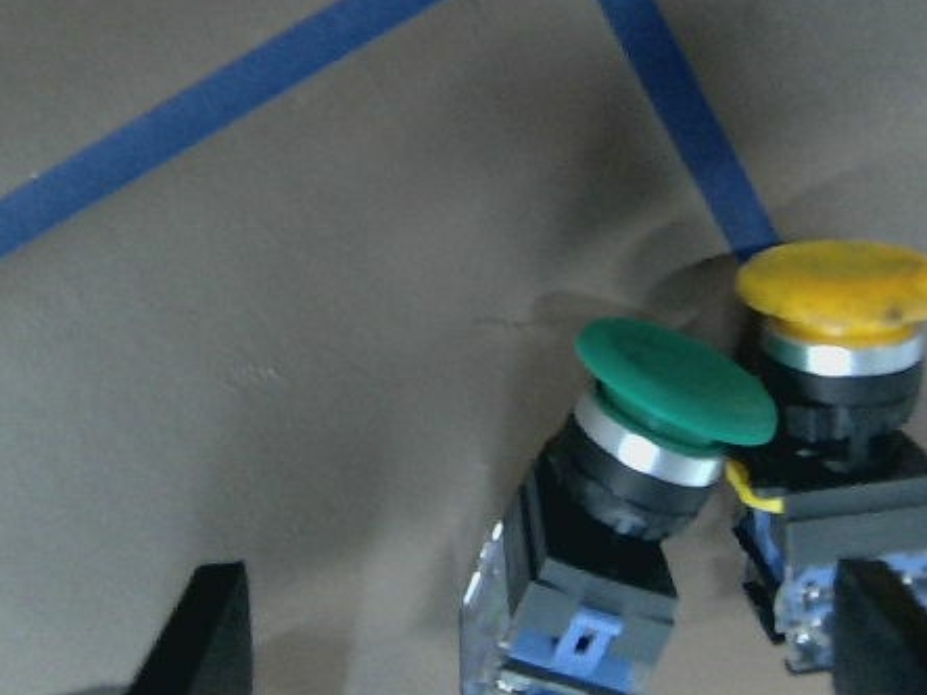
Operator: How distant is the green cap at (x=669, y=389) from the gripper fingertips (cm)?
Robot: Something like 3.7 cm.
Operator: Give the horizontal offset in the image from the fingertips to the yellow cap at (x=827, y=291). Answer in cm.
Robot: 5.0 cm right.
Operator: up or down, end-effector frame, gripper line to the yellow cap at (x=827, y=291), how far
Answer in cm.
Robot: Estimate: 4.6 cm up.
